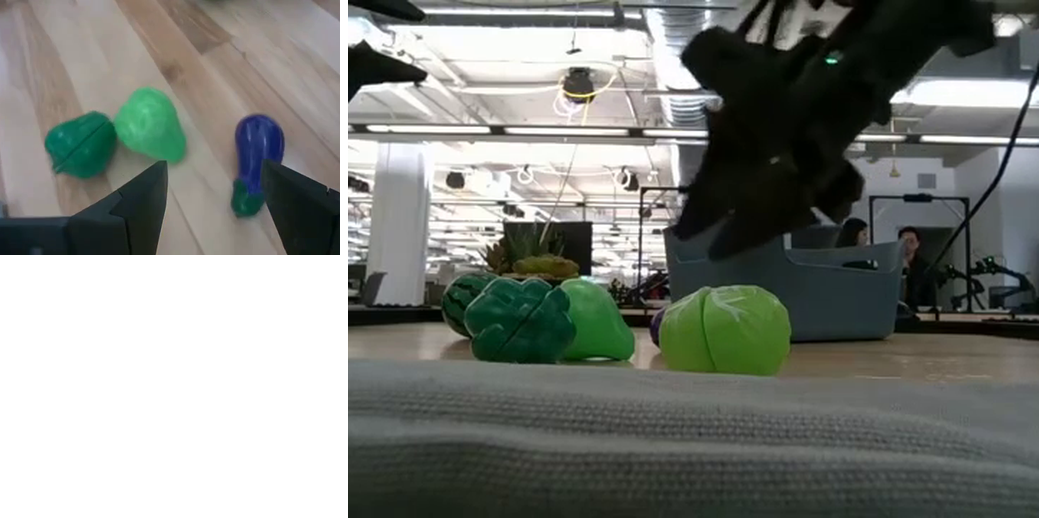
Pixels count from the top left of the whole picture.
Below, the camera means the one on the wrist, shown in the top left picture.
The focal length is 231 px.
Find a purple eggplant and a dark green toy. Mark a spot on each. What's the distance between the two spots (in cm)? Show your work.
Purple eggplant: pixel (257, 151), depth ≈ 15.4 cm
Dark green toy: pixel (79, 143), depth ≈ 16.9 cm
Difference in the image plane ≈ 12.7 cm
Depth difference = 16.9 − 15.4 = 1.5 cm
Distance = √(difference in the image plane² + depth difference²) = √(12.7² + 1.5²) = 12.8 cm
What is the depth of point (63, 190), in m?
0.198
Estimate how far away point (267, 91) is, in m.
0.206
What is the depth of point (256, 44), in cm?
23.0
